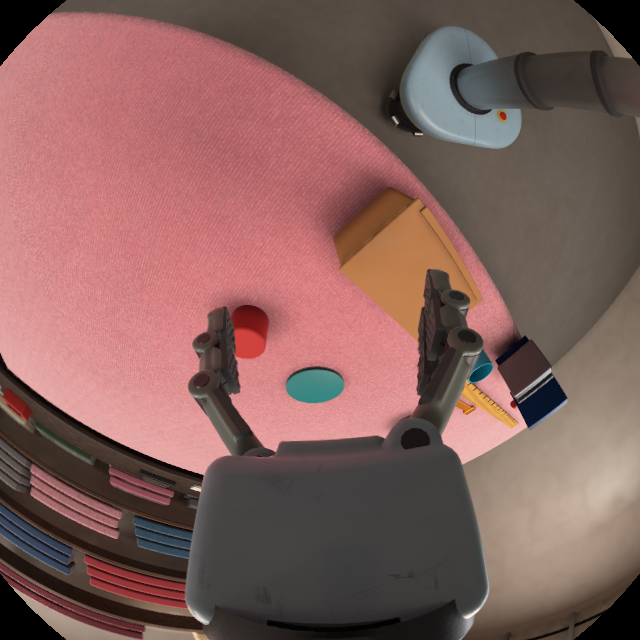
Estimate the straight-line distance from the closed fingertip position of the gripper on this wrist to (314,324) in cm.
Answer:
22.9

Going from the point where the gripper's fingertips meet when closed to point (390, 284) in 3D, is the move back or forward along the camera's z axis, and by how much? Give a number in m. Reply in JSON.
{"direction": "forward", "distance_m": 0.091}

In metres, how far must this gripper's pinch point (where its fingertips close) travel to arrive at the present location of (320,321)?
0.226

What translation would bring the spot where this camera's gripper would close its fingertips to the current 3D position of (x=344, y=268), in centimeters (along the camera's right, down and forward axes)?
(1.9, -4.1, 7.7)

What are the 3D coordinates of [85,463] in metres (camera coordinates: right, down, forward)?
(-2.130, 1.304, 1.218)

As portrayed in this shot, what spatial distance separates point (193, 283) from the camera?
31.3cm

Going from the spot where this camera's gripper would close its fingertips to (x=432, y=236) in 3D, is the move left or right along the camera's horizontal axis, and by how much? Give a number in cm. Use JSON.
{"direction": "right", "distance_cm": 10.2}

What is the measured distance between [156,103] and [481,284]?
52.2 centimetres

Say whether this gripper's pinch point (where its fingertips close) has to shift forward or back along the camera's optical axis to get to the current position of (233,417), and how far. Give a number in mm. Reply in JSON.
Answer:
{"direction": "back", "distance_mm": 65}

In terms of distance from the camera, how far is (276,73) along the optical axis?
0.160 meters

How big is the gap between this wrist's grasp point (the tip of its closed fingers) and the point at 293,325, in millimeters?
232

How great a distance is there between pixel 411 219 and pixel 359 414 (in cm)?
48.8

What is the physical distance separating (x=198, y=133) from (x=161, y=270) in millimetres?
192

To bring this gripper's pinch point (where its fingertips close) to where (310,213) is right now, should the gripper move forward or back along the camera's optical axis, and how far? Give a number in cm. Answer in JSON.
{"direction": "forward", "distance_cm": 12.2}

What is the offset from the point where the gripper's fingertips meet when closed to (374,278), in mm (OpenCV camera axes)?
(49, -34, 86)

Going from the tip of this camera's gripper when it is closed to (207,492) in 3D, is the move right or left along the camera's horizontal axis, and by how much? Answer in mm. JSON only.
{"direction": "left", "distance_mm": 30}

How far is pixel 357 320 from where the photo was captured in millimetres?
374

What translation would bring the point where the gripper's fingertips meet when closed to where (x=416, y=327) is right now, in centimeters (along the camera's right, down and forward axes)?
(11.1, 1.5, 13.0)

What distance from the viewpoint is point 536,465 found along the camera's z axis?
1661 mm

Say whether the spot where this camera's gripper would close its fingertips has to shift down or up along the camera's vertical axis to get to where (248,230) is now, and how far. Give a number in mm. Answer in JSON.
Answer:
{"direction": "up", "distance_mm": 101}
